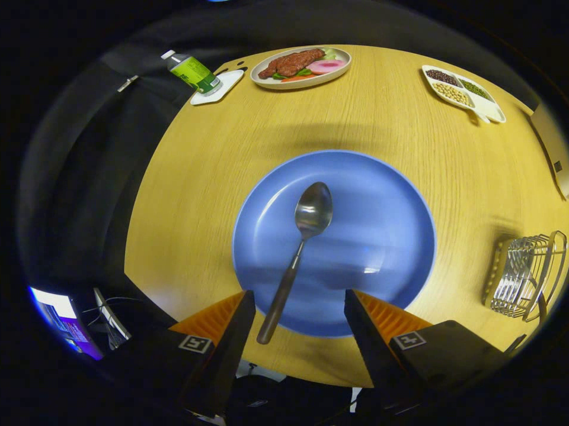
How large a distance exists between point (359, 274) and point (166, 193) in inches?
13.46

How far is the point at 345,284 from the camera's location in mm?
169

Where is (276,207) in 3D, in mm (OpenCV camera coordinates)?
(-9, -6, 210)

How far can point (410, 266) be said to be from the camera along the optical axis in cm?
14.7

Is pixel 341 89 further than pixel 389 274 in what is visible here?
Yes

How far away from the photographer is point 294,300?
0.591 feet

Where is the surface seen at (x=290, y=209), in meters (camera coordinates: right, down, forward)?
(0.006, -0.004, 0.206)

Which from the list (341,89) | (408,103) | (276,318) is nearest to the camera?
(276,318)

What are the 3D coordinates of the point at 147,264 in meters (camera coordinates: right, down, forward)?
(-0.272, 0.111, 0.298)

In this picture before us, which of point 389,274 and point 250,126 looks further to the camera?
point 250,126

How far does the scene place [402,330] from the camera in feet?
0.227

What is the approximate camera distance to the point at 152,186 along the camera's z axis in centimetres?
33.8

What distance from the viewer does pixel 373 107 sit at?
8.37 inches

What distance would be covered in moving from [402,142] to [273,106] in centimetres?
20.9

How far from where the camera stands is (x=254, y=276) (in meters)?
0.195

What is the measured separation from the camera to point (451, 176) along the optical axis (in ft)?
0.513

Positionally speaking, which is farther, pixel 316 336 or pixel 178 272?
pixel 178 272

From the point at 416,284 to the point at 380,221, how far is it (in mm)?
79

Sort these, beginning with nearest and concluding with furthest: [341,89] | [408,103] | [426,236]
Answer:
1. [426,236]
2. [408,103]
3. [341,89]

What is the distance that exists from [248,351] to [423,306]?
0.225 metres

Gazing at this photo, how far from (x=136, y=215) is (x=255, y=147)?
32.6 cm

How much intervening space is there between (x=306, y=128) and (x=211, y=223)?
0.643 ft

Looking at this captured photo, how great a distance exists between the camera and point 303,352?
0.170 m
